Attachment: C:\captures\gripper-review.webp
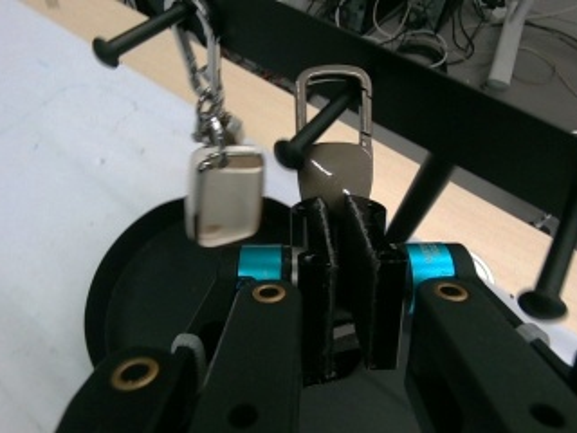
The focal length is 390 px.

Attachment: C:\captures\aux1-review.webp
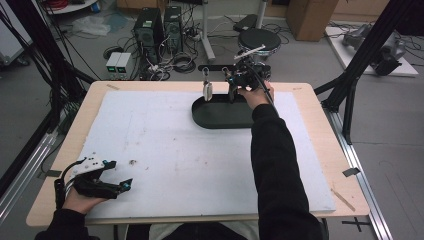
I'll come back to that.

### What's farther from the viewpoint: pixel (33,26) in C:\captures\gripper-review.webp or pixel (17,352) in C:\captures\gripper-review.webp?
Pixel (33,26) in C:\captures\gripper-review.webp.

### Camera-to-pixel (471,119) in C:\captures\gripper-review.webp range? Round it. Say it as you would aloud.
Eleven centimetres.

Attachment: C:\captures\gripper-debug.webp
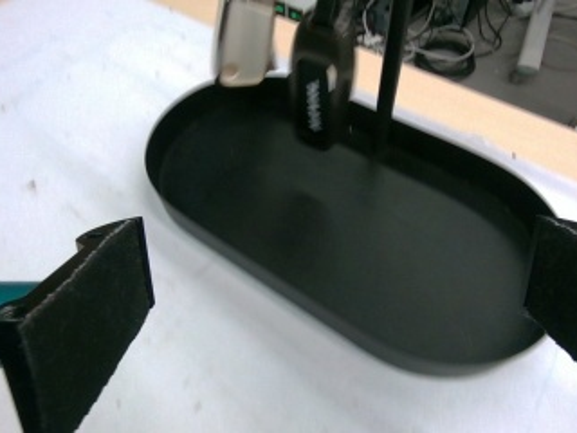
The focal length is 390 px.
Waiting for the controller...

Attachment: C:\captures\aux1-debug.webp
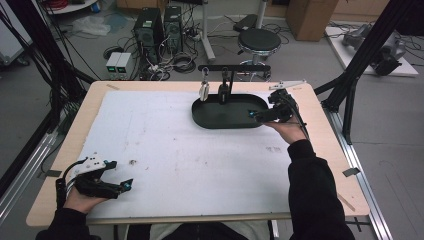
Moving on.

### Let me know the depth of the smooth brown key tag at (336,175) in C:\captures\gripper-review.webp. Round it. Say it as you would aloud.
Ten centimetres.

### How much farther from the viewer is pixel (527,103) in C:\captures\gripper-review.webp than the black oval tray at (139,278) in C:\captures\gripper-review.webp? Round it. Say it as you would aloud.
One hundred two centimetres.

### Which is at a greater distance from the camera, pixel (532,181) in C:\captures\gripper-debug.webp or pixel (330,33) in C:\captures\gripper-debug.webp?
Pixel (532,181) in C:\captures\gripper-debug.webp.

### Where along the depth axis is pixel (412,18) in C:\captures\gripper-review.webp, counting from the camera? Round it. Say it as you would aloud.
One hundred forty-four centimetres.

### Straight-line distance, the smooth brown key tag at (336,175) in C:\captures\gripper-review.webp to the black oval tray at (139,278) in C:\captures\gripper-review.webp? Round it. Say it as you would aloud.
Twenty-one centimetres.

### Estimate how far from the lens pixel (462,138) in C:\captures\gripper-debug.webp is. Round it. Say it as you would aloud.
Thirty-two centimetres.

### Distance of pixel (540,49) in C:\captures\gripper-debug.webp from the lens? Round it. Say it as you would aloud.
One hundred twenty-nine centimetres.

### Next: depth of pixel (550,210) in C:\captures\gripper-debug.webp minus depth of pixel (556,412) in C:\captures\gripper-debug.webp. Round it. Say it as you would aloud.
Four centimetres.

